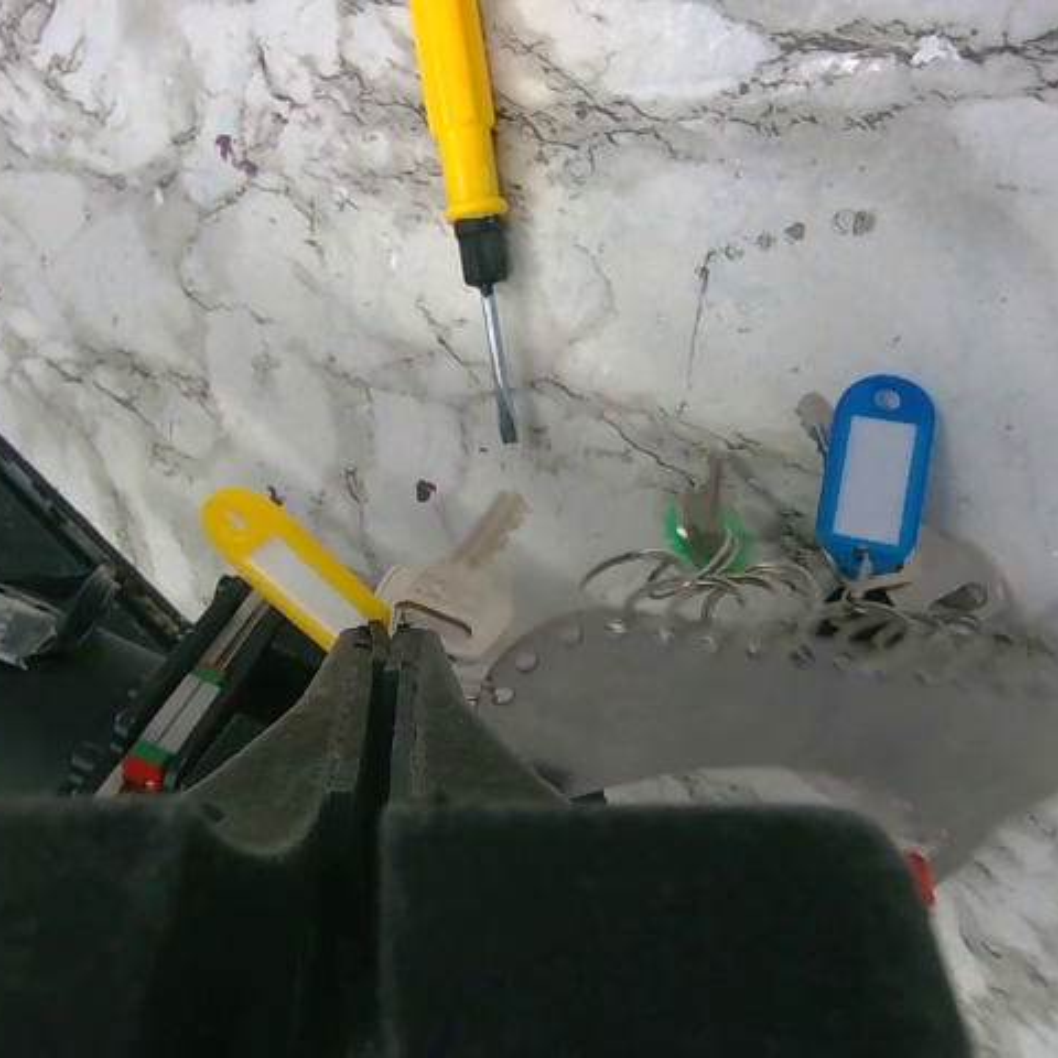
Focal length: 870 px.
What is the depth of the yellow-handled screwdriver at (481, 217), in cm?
24.6
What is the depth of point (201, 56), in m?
0.320
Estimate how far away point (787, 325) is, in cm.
22.1
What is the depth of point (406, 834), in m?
0.032
